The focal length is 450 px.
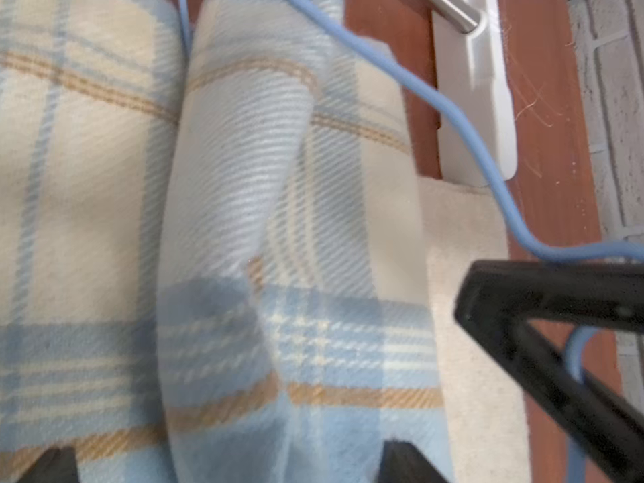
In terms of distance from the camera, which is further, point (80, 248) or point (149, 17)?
point (149, 17)

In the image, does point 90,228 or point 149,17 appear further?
point 149,17

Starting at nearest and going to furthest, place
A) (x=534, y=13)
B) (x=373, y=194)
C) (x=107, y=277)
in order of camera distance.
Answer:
(x=107, y=277) → (x=373, y=194) → (x=534, y=13)

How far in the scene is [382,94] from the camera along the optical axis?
21.4 centimetres

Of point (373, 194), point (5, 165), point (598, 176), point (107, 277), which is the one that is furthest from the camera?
point (598, 176)

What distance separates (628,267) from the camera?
0.417 ft

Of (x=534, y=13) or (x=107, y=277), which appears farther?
(x=534, y=13)

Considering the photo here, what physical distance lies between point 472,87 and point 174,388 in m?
0.318

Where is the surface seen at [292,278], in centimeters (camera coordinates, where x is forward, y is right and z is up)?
(16.4, -1.2, -1.2)

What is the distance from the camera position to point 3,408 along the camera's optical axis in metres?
0.109

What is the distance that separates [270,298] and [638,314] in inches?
3.74

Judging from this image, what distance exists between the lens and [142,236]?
0.145 metres

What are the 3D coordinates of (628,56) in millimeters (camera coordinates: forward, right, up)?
(724, 421, 249)

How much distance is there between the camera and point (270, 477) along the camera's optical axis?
0.124 meters

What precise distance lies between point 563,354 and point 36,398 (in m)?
0.141

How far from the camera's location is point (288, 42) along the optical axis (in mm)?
153

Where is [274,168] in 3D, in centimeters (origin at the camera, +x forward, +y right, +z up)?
(14.2, -1.6, 2.2)

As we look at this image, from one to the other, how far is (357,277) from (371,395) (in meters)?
0.040

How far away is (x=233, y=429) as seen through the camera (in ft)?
0.398

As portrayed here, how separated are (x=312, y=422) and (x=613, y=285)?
9.2 centimetres

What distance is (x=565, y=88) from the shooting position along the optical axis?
641 mm

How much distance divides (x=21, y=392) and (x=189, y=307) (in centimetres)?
5.0

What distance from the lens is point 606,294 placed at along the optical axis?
0.402 ft
